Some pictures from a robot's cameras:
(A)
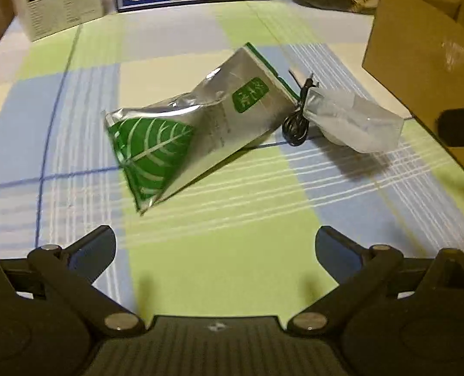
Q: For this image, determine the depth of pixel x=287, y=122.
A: It's roughly 29.6 centimeters from the lens.
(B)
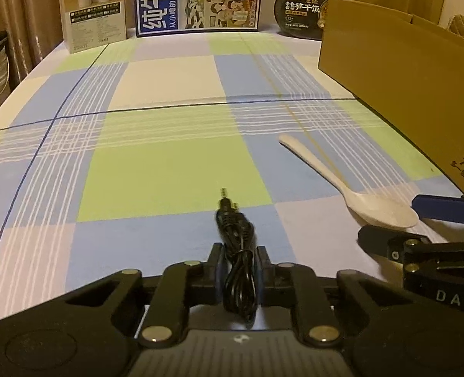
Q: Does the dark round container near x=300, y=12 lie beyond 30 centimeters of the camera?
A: Yes
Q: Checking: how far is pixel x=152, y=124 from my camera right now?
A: 28.5 centimeters from the camera.
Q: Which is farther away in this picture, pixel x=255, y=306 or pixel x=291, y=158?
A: Looks like pixel x=291, y=158.
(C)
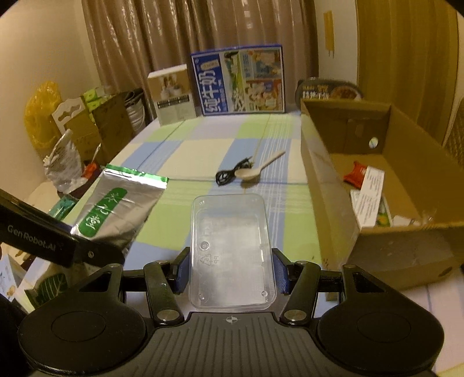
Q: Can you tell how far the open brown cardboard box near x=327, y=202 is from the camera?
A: Its depth is about 22.6 centimeters.
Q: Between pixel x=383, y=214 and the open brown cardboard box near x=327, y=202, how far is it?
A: Just about 9.0 centimeters.
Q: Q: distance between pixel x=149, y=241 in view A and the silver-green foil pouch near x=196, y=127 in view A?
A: Approximately 9.3 centimeters.
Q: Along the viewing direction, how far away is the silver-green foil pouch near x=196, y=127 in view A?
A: Around 24.0 centimeters.
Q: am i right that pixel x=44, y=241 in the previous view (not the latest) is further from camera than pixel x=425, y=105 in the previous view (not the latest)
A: No
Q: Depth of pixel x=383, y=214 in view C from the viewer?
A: About 23.0 centimeters from the camera.
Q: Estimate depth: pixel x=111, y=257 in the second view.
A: 16.8 centimeters from the camera.
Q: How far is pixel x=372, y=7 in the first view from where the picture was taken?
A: Close to 50.6 centimeters.
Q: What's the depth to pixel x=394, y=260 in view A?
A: Depth: 8.7 centimeters.
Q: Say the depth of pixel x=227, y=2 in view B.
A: I'd estimate 52.3 centimeters.
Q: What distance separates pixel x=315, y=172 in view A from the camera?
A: Roughly 27.3 centimeters.
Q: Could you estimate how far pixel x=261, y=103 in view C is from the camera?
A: About 62.4 centimeters.
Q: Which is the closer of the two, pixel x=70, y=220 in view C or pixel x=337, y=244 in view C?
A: Pixel x=337, y=244 in view C is nearer the lens.
